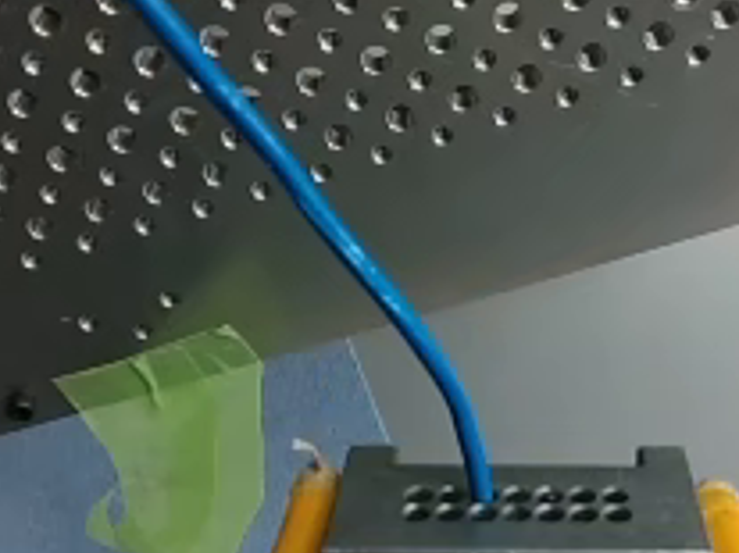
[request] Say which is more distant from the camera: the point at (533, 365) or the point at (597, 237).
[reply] The point at (533, 365).
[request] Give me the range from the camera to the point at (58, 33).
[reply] 12.5 inches.
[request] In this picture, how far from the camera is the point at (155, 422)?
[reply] 16.3 inches.
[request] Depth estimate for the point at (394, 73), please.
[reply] 12.7 inches.
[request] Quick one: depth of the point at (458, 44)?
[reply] 12.4 inches.
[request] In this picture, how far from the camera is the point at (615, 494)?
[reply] 4.6 inches.
